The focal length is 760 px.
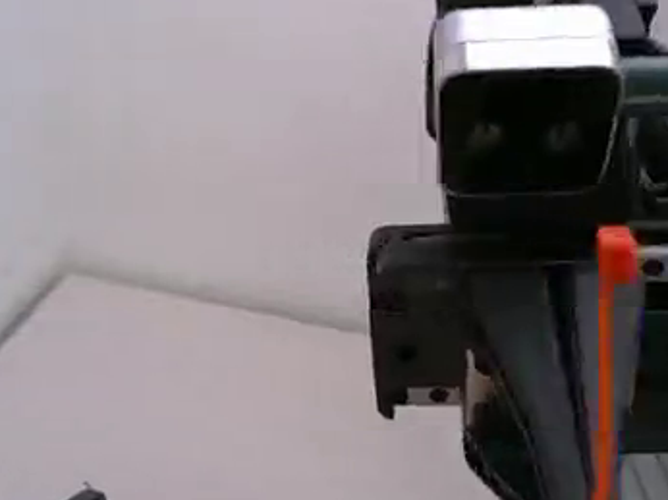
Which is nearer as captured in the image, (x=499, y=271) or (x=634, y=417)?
(x=499, y=271)

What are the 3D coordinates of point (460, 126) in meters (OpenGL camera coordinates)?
(0.030, 0.029, -0.174)

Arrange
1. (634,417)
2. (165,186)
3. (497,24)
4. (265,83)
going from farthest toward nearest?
(165,186) > (265,83) > (634,417) > (497,24)

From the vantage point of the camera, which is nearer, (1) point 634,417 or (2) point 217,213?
(1) point 634,417

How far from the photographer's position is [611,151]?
17.8 cm

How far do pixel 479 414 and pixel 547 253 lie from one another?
0.049 m

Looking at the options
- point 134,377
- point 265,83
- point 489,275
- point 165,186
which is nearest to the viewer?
point 489,275

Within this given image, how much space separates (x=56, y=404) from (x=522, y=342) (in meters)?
0.732

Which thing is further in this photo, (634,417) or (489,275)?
(634,417)

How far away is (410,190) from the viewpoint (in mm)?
971

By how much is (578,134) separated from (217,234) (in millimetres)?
880

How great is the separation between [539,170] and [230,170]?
0.829 m

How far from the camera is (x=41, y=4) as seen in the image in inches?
33.37

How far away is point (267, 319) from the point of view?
3.437ft

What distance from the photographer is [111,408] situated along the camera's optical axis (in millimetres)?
821

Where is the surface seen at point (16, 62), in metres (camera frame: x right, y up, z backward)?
(-0.332, 0.197, -0.820)

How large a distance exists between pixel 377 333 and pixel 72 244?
90.8 centimetres

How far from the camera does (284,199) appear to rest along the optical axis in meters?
0.997

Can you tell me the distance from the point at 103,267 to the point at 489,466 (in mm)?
934

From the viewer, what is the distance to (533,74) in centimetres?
16.1

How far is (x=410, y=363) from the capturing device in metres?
0.229

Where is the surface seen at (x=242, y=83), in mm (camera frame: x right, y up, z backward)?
(-111, 204, -940)

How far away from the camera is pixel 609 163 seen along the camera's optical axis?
0.181 meters
